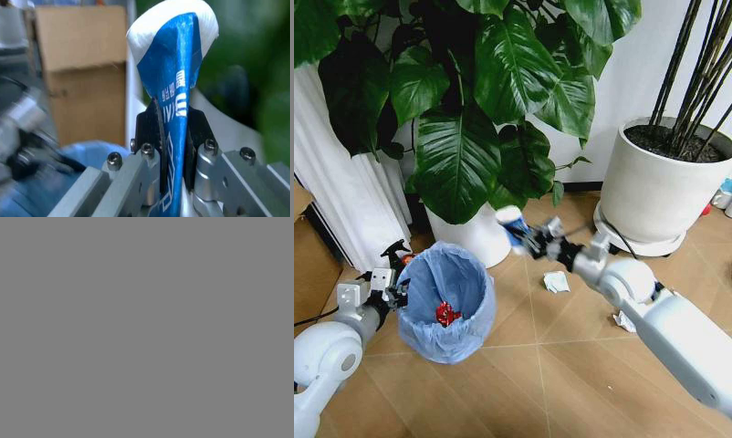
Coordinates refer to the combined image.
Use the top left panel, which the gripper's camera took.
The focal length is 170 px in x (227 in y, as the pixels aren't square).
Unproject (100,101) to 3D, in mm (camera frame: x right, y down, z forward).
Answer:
(-215, -25, 804)

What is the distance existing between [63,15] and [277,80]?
2.164ft

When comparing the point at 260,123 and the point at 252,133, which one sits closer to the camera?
the point at 260,123

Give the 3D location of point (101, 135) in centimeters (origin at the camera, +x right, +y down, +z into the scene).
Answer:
(-22.3, 10.3, 86.3)

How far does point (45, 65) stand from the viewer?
23.23 inches

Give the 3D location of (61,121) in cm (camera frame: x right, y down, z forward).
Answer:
(-36.6, 4.1, 73.5)

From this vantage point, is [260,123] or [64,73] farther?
[64,73]

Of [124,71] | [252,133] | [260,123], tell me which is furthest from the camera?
[124,71]

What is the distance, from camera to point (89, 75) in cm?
74.0

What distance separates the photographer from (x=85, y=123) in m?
0.796

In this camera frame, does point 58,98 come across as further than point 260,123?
Yes

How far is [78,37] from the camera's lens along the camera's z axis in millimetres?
634

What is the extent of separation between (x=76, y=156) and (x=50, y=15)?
1.486 feet

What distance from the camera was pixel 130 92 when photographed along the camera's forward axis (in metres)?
0.668

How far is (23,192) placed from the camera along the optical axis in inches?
11.20

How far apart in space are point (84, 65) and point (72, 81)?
84mm

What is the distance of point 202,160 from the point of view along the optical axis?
86 mm

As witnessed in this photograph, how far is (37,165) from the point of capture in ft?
0.956

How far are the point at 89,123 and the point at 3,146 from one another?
0.541m

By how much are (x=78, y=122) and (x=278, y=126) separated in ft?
2.442

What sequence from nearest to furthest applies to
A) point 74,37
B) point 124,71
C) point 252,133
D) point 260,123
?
point 260,123 < point 252,133 < point 74,37 < point 124,71

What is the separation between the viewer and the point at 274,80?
210 mm

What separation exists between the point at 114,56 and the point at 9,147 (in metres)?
0.491
